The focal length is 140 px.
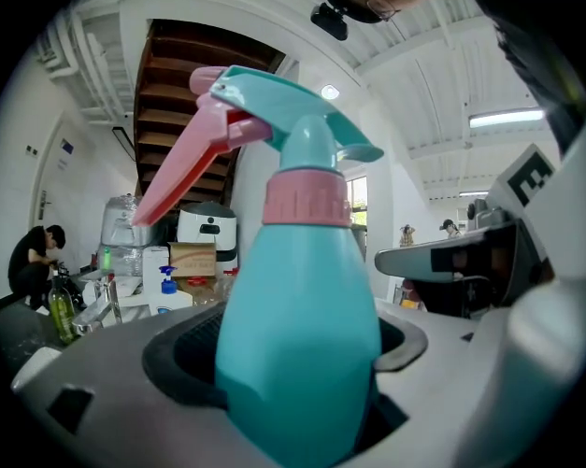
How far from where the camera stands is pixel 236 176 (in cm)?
199.7

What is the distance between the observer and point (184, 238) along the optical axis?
0.975 meters

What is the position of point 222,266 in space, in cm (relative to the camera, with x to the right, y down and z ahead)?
(-58.8, 27.5, 109.5)

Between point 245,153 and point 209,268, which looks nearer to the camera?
point 209,268

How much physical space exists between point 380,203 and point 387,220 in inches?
6.54

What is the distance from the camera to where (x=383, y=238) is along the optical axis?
3.437 feet

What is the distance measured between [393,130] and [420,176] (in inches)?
68.29

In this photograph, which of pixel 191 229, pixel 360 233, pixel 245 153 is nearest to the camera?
pixel 191 229

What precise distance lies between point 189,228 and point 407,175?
151.17 inches

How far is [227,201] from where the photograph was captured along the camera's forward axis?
216.9 cm

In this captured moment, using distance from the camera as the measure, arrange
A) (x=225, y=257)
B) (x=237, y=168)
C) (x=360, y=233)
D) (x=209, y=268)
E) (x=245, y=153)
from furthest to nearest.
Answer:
(x=237, y=168) → (x=245, y=153) → (x=360, y=233) → (x=225, y=257) → (x=209, y=268)

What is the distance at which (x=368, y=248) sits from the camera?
1.154 m

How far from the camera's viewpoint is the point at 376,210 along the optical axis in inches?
43.66

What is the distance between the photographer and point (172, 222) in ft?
5.009

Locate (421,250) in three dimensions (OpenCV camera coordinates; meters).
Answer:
(0.108, 0.014, 0.094)

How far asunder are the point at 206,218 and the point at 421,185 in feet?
14.742

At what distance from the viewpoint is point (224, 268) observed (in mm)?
1109

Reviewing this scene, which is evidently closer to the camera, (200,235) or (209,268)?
(209,268)

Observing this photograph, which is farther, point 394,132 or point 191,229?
point 394,132

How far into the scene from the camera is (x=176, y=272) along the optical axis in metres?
0.733

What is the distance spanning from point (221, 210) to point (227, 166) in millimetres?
915

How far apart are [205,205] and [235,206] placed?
79.9cm

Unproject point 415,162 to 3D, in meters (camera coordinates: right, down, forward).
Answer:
(2.313, -1.365, 1.976)
